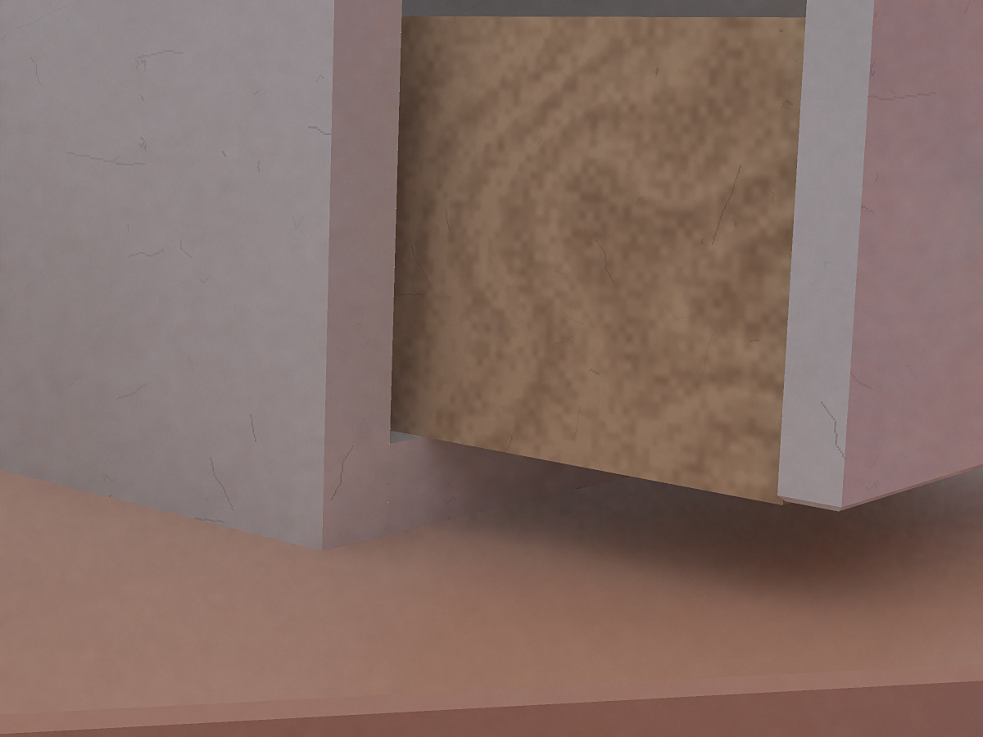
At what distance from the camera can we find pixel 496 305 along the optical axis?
346mm

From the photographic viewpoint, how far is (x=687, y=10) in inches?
21.81

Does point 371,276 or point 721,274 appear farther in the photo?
point 371,276

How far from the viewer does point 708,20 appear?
0.31m

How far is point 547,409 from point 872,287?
0.225 feet

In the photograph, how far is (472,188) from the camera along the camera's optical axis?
0.35 metres

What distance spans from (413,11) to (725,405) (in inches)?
13.27

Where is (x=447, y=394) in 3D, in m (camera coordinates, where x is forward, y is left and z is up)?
(0.356, 0.008, -0.005)

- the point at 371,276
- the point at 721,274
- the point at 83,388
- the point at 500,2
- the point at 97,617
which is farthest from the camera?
the point at 500,2

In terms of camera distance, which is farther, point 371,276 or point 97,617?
point 371,276

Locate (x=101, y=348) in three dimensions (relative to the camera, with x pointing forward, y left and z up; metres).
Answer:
(0.376, 0.079, 0.004)

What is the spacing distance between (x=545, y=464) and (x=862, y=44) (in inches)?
5.20

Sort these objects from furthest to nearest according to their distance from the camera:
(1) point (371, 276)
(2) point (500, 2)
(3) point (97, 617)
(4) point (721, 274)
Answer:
(2) point (500, 2) → (1) point (371, 276) → (4) point (721, 274) → (3) point (97, 617)

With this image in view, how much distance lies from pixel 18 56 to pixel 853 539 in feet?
0.65

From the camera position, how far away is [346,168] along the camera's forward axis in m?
0.33

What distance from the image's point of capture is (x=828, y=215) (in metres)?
0.30

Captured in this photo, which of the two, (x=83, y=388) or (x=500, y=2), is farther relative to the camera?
(x=500, y=2)

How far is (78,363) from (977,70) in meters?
0.19

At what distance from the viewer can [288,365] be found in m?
0.34

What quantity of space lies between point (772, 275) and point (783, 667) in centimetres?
6.7

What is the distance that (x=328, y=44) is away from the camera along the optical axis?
328 millimetres

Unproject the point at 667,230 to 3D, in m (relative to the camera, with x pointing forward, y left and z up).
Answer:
(0.321, -0.030, 0.024)

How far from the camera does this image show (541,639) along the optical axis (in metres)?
0.29
